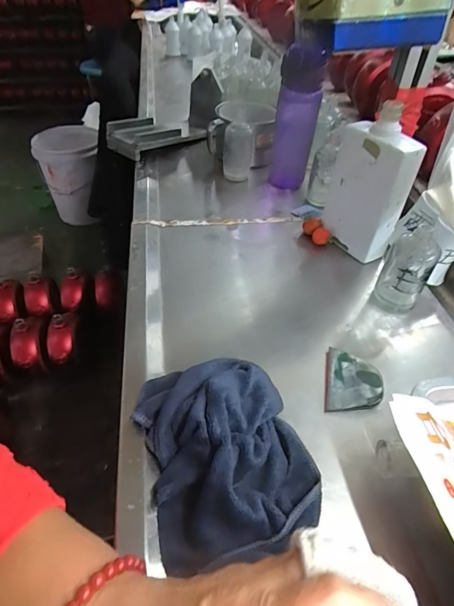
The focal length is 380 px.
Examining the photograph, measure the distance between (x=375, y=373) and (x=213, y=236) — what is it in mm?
330

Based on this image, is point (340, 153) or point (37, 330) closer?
point (340, 153)

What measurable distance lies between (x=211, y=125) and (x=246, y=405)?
60.1 centimetres

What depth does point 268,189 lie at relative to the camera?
29.16 inches

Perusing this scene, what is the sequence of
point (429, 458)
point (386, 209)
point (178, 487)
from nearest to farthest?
point (429, 458) < point (178, 487) < point (386, 209)

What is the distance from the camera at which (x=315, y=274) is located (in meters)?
0.635

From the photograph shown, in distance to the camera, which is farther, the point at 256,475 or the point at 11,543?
the point at 256,475

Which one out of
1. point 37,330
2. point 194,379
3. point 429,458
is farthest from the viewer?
point 37,330

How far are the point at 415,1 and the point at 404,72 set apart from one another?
0.087m

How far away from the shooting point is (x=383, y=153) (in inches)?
19.63

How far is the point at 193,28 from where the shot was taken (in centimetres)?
143.1

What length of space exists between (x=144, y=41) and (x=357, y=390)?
1.725 metres

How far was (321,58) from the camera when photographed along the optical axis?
61.7cm

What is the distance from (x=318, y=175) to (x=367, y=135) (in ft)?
0.717

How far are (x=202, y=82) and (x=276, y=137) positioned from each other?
0.315 meters

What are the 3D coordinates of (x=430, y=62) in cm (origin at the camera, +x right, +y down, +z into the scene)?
(26.5, -31.2, 49.8)

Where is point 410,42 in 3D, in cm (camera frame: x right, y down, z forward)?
(23.1, -32.7, 48.2)

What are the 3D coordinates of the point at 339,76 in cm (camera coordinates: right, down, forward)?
(32.7, -65.6, 110.8)

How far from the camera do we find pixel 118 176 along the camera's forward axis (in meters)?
1.191

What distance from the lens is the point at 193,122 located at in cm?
98.9

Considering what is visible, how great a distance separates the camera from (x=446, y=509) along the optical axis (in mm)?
255

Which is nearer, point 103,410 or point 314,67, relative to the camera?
point 314,67

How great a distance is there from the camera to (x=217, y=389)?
34.3cm
